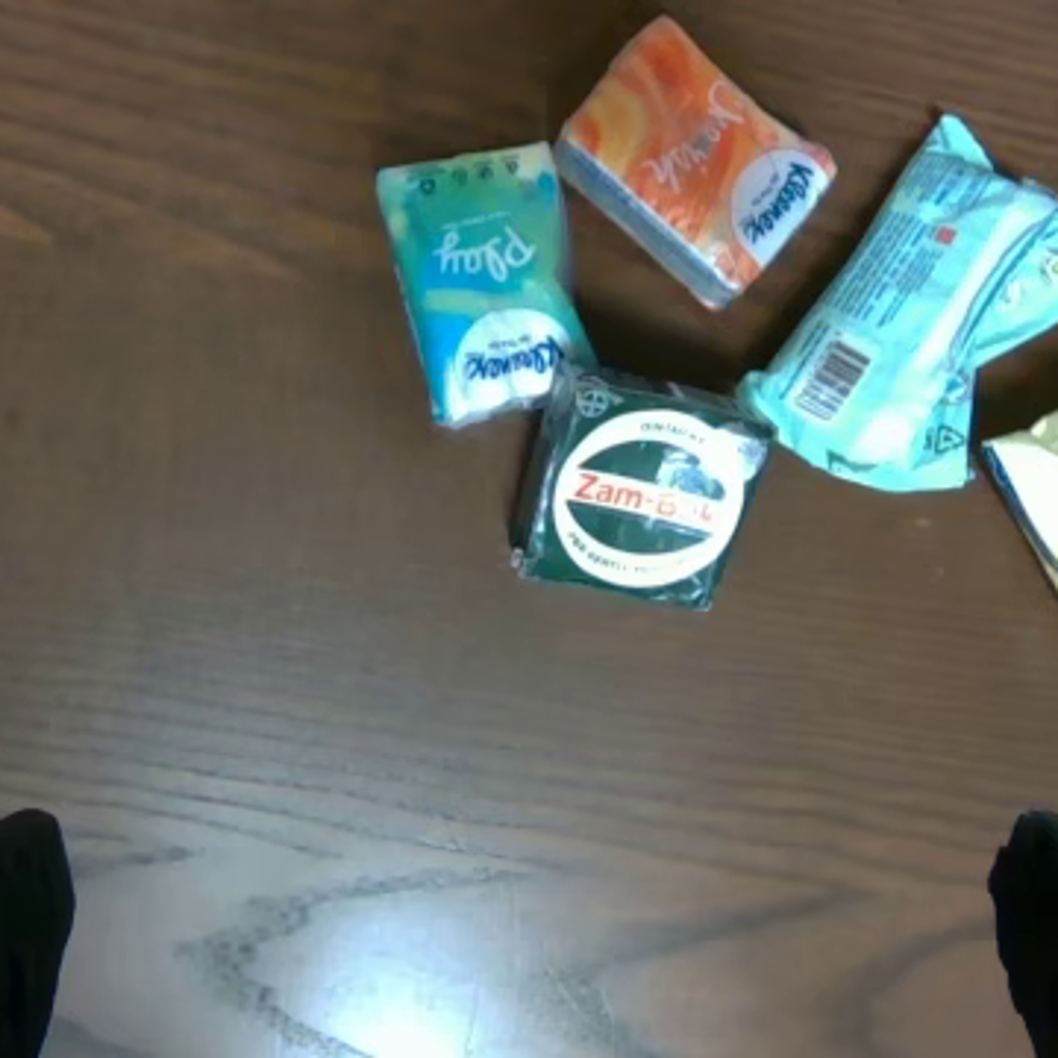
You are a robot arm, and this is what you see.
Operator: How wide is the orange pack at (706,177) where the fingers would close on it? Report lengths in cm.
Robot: 7.2cm
